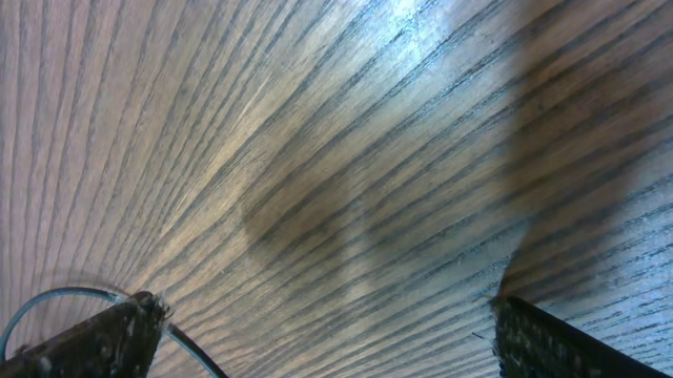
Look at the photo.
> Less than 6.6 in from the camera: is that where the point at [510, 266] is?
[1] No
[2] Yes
2
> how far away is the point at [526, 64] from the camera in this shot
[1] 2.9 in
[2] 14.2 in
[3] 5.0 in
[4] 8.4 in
1
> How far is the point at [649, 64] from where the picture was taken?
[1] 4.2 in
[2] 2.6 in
2
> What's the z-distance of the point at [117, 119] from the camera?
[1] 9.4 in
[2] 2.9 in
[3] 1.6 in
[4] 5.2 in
4
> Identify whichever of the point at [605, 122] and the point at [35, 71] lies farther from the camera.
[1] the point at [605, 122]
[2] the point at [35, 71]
2
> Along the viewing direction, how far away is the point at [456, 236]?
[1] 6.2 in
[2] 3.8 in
2
